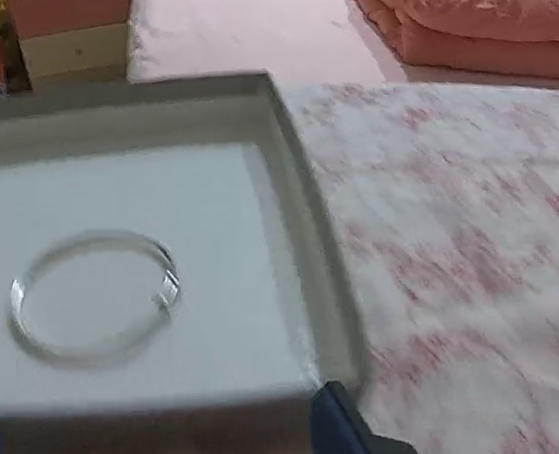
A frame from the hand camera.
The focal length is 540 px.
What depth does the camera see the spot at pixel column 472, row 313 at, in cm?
It's roughly 21.7 centimetres from the lens.
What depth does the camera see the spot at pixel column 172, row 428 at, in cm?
It's roughly 15.0 centimetres from the lens.
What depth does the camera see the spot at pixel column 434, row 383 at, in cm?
It's roughly 19.1 centimetres from the lens.
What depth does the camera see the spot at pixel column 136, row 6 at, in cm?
It's roughly 139.7 centimetres from the lens.
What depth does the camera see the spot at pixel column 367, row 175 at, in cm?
It's roughly 28.5 centimetres from the lens.
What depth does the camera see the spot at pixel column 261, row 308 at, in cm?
It's roughly 21.3 centimetres from the lens.
